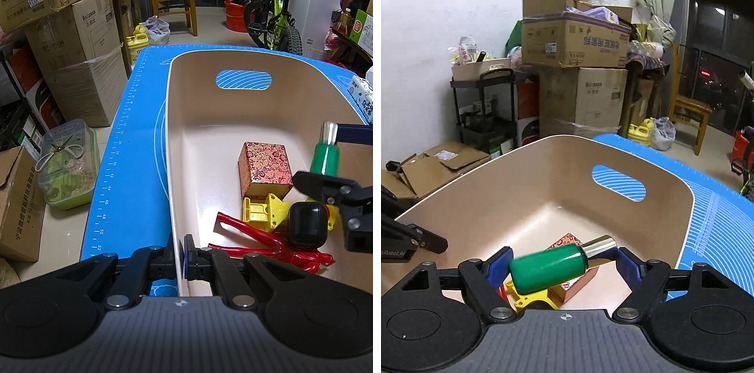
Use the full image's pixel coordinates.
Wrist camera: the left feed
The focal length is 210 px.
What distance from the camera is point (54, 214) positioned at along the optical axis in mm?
744

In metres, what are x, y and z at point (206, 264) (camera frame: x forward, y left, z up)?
(0.097, -0.010, -0.037)

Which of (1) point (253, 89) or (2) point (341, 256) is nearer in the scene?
(2) point (341, 256)

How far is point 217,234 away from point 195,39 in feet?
6.106

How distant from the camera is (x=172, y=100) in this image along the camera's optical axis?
202 mm

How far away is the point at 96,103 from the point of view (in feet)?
2.805

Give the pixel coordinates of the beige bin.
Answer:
[238, 120]

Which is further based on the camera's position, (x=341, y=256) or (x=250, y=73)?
(x=250, y=73)

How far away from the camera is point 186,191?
25.1cm

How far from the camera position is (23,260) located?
1.992 ft

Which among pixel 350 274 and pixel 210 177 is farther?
pixel 210 177

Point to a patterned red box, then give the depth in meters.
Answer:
(264, 166), 0.230 meters

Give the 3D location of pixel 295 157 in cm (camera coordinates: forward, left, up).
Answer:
(28.7, -16.2, 4.3)

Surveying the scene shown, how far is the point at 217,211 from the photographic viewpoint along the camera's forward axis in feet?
0.806

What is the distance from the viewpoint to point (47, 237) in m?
0.693

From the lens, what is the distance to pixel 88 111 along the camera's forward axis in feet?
2.940

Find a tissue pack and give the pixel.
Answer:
(367,100)

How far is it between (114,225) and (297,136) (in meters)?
0.294

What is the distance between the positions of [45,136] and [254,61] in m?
0.862

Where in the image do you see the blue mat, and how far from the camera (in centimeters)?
[129,160], 28.5 centimeters

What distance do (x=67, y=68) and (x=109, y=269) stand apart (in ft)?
3.020

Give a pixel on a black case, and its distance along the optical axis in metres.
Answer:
(307, 225), 0.189 metres
